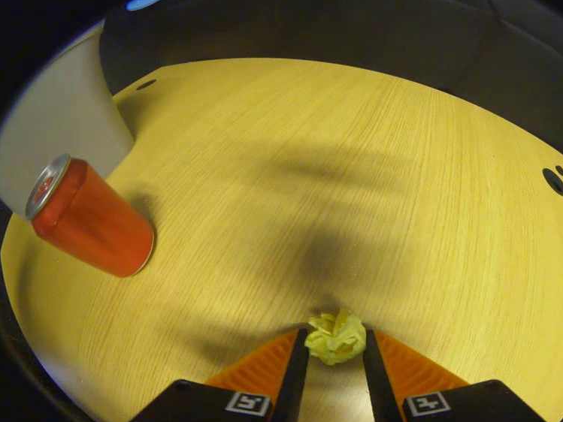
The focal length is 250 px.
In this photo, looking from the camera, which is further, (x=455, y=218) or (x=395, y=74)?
(x=395, y=74)

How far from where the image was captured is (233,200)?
0.627 feet

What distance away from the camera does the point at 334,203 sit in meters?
0.180

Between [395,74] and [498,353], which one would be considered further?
[395,74]

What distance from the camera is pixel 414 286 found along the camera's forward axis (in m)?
0.135

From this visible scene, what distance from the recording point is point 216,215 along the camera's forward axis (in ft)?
0.605

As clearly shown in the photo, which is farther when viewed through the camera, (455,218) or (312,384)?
(455,218)

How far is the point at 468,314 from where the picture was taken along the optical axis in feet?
0.378

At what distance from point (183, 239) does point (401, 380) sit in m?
0.176

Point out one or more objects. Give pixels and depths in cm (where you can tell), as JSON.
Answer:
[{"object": "wooden table", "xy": [384, 188], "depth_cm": 18.5}, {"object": "small yellow crumpled paper", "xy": [337, 339], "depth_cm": 11.0}, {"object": "red pop can", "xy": [93, 221]}, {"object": "grey bin", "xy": [57, 131]}]

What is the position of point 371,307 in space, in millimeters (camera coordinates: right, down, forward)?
(56, 69, 132)

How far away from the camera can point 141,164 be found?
23.8 cm

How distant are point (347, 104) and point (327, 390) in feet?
1.070

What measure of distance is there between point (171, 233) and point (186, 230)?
0.60 inches

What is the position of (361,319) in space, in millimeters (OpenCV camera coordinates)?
(49, 77, 129)

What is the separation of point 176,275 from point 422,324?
7.03 inches

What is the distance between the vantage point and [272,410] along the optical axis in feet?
0.184

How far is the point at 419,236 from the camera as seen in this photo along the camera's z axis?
156mm
